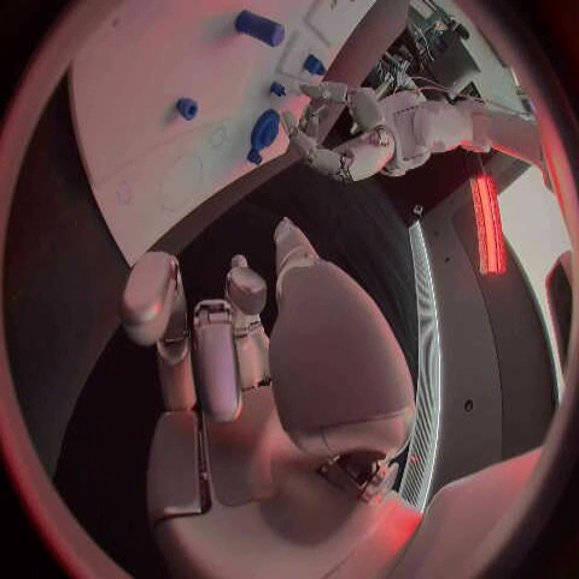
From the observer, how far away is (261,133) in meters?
0.23

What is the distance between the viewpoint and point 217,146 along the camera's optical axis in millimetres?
183

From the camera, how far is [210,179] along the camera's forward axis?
0.22 metres

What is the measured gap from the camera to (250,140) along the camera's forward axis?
0.24 meters

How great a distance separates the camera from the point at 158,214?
16.1cm

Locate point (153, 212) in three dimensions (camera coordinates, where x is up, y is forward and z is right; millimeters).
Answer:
(74, 152, -160)

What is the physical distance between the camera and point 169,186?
0.15 m

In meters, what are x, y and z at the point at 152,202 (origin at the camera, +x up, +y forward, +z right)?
(0.080, 0.141, -0.153)

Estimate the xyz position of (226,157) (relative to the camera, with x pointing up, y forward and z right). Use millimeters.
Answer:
(166, 216, -93)

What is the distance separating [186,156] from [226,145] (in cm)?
7.3

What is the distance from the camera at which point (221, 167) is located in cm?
22.1

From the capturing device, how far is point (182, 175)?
16.1 cm

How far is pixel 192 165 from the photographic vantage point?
0.17 metres
